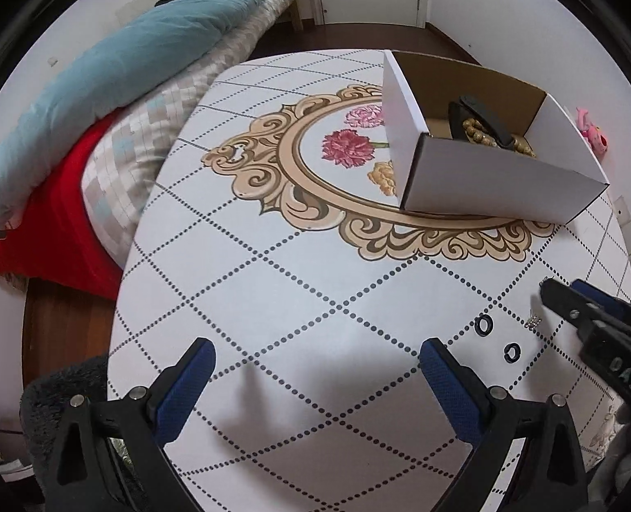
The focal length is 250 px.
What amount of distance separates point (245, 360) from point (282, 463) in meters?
0.069

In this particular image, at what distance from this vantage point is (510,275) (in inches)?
5.33

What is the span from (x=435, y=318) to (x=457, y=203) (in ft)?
0.251

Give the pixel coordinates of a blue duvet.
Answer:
(110, 71)

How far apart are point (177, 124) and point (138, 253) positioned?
211 millimetres

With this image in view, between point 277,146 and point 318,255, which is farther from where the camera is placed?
point 277,146

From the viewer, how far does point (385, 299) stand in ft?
0.466

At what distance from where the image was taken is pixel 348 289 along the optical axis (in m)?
0.147

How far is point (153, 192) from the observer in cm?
20.3

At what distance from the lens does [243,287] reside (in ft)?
0.510

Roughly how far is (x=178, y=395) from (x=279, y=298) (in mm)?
88

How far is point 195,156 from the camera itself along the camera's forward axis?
212 millimetres

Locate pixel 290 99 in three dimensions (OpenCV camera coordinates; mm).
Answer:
(-27, -166, 228)

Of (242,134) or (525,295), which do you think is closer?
(525,295)

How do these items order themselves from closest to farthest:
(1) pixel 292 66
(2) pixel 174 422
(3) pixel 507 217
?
(2) pixel 174 422, (3) pixel 507 217, (1) pixel 292 66

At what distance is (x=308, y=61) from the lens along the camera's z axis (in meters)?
0.266

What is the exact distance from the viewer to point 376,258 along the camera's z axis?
0.500ft

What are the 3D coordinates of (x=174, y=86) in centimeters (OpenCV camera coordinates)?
(-21.7, -26.6, 27.6)
